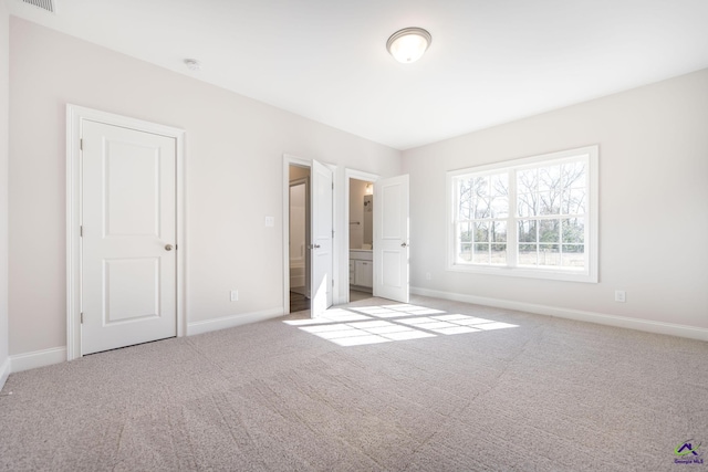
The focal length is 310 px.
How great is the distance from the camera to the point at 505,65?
2.93 m

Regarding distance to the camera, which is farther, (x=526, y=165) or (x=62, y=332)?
(x=526, y=165)

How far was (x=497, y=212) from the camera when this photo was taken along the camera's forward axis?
15.3ft

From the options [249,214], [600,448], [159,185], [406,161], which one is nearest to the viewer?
[600,448]

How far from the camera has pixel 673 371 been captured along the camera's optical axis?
234cm

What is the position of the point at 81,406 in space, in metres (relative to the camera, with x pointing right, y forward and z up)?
(-1.64, 1.84, -1.03)

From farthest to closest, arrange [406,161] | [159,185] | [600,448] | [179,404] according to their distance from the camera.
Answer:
[406,161]
[159,185]
[179,404]
[600,448]

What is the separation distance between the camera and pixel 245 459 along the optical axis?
1.40 metres

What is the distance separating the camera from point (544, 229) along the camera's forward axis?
418 centimetres

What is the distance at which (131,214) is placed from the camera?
111 inches

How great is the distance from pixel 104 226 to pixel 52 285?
0.59 metres

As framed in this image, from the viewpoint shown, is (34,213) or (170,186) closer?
(34,213)

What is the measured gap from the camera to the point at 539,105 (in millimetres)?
3859

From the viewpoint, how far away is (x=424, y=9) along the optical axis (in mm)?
2213

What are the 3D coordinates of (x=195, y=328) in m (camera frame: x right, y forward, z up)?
(-1.67, 3.21, -0.98)

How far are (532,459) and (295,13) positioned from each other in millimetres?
3099

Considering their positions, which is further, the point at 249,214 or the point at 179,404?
the point at 249,214

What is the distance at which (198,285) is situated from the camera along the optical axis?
3.25m

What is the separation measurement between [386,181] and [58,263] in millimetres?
4119

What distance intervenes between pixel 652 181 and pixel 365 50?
11.2 feet

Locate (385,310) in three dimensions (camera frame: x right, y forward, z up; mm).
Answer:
(444, 4293, -1043)

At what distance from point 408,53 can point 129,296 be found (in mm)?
3304

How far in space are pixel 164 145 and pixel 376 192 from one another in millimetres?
3205
